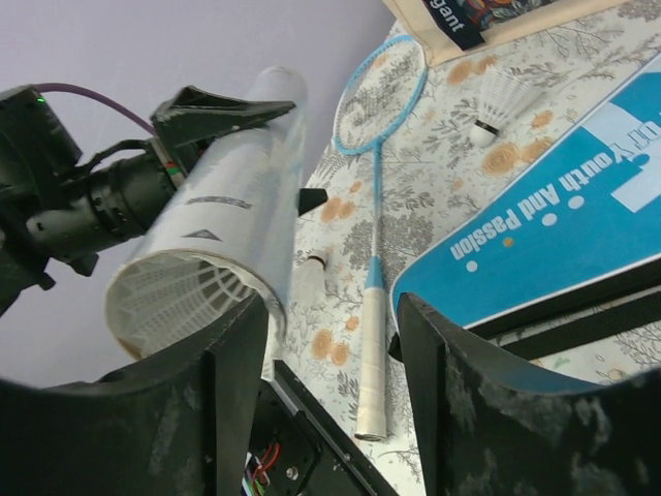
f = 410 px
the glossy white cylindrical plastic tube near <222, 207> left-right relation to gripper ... left
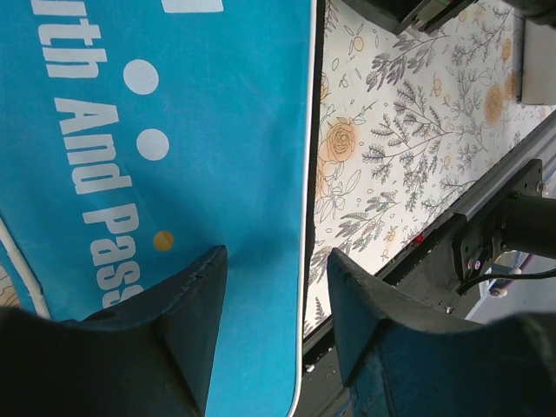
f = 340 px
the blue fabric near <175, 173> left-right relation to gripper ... left
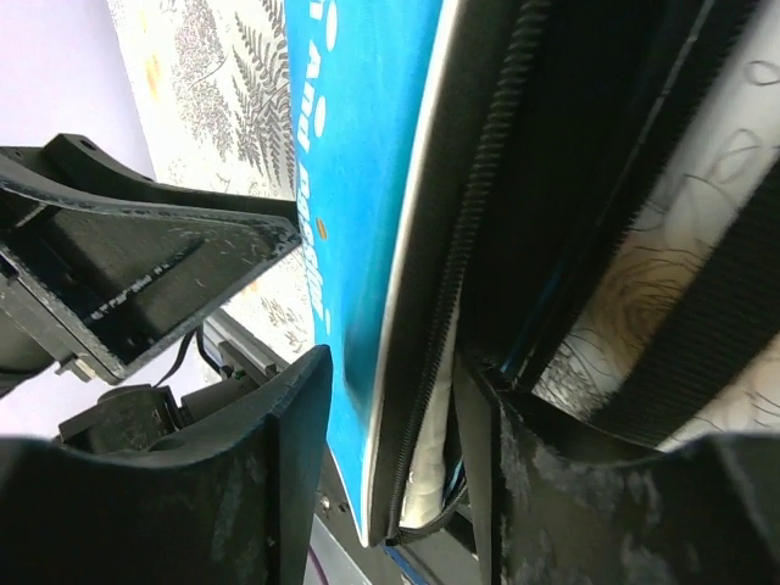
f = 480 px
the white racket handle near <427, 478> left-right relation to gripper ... right
